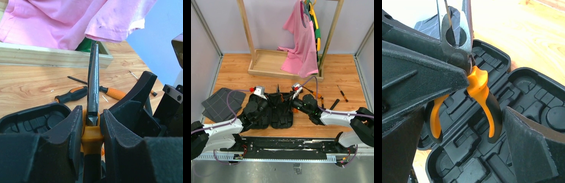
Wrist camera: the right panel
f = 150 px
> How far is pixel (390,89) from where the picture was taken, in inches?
~4.3 in.
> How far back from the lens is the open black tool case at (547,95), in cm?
~25.2 cm.
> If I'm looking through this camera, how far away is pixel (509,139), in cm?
~12.7 cm.
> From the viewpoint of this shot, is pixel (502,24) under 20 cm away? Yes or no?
No.
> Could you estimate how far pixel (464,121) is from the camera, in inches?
~10.4 in.
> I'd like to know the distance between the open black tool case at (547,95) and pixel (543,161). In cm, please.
~20.5 cm.
